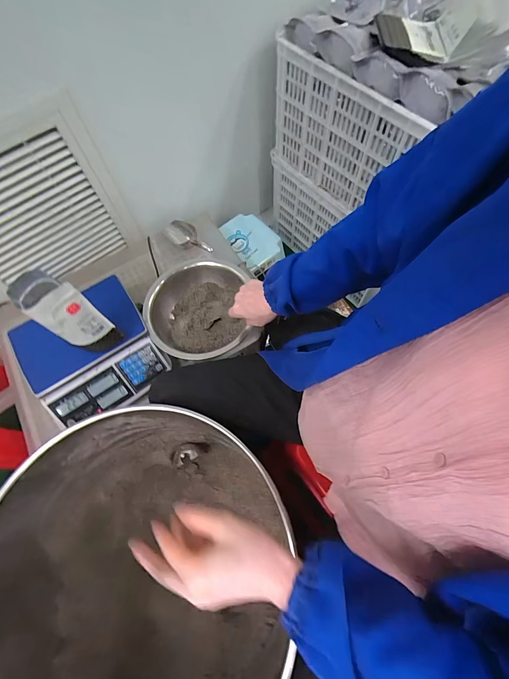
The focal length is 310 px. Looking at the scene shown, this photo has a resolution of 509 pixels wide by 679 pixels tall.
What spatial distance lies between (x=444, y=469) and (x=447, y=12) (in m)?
1.092

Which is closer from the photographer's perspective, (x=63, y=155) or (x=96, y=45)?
(x=63, y=155)

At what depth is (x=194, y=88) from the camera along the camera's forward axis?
0.938 metres

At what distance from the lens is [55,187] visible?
790 millimetres

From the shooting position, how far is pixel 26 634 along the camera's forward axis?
614 mm

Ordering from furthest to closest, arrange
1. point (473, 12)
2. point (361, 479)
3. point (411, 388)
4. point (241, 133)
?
point (241, 133)
point (473, 12)
point (361, 479)
point (411, 388)

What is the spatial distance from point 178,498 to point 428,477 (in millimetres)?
729

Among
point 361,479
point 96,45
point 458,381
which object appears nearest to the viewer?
point 458,381

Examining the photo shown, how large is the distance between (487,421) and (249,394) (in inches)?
15.59

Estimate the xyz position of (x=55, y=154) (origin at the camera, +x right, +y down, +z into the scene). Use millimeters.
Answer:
(-462, -429, 731)

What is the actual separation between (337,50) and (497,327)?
0.828 metres

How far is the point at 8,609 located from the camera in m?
0.634

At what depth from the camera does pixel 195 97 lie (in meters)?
0.978

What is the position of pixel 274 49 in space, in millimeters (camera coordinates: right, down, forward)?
(51, -745, 809)

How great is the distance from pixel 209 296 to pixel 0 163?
0.536 meters

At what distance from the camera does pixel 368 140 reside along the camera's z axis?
2.591 ft

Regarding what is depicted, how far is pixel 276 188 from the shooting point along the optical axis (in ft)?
3.921

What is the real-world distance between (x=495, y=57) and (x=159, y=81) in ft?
2.798

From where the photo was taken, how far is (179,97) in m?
0.974

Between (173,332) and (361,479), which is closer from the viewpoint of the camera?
(361,479)

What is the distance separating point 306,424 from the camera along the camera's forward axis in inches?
19.76

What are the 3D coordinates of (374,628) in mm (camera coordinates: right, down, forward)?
(100, 242, 263)

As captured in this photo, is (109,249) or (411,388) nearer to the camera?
(411,388)
